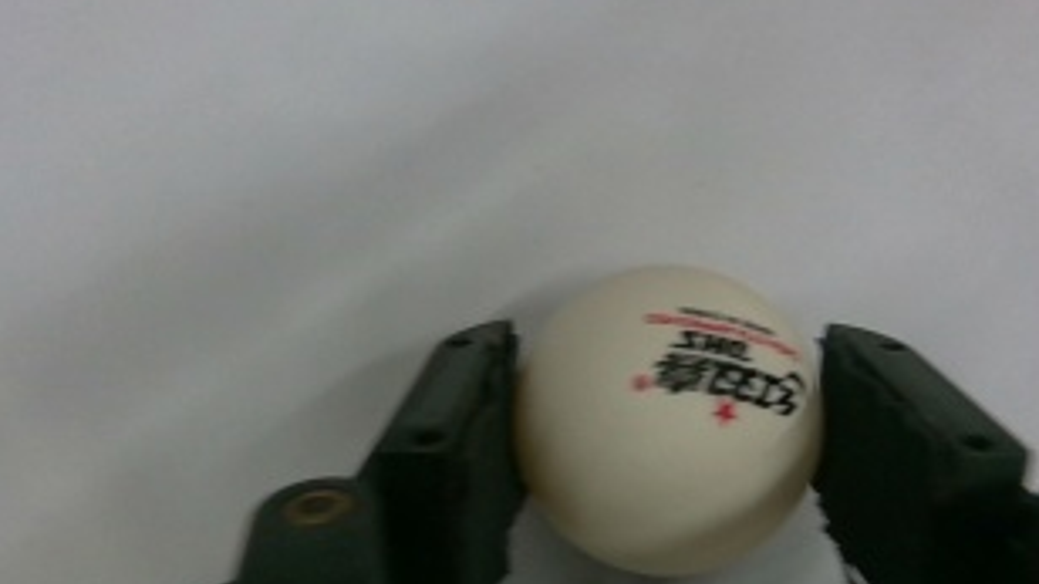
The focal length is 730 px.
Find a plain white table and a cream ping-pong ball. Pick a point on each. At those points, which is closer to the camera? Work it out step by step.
Plain white table: pixel (220, 156), depth: about 11.9 cm
Cream ping-pong ball: pixel (666, 416), depth: about 7.3 cm
Comparison: 7.3 < 11.9
Answer: cream ping-pong ball
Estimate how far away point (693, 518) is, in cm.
7.4
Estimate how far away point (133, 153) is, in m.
0.119
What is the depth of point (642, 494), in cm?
7.3
